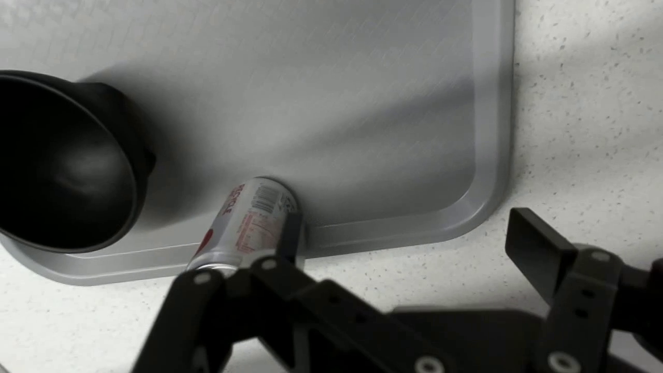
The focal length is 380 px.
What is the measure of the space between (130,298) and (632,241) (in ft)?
1.50

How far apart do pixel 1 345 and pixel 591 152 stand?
0.59m

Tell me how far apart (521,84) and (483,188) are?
7.9 cm

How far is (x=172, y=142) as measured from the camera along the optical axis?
288 mm

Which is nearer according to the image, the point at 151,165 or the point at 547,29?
the point at 547,29

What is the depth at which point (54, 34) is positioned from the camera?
0.837 feet

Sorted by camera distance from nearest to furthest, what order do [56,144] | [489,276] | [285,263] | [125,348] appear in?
1. [285,263]
2. [56,144]
3. [489,276]
4. [125,348]

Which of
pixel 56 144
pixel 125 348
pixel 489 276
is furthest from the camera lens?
pixel 125 348

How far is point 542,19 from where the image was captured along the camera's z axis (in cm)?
24.5

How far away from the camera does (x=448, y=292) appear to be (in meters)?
0.35

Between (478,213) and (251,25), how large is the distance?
214 mm

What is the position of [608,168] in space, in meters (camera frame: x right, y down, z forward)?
(0.212, -0.011, 0.292)

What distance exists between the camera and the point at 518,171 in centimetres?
29.6

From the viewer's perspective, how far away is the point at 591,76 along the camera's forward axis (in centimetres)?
26.1

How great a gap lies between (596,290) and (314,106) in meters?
0.21

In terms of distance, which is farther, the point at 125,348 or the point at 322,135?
the point at 125,348

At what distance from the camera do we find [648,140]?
0.922ft

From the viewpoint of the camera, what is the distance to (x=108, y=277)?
0.33m

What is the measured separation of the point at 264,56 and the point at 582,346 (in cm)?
23.9

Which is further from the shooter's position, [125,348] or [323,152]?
[125,348]

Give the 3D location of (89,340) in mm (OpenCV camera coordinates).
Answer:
(-256, 165, 395)

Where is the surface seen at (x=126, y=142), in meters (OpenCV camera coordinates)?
(-0.126, -0.024, 0.228)

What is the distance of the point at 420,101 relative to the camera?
0.27m
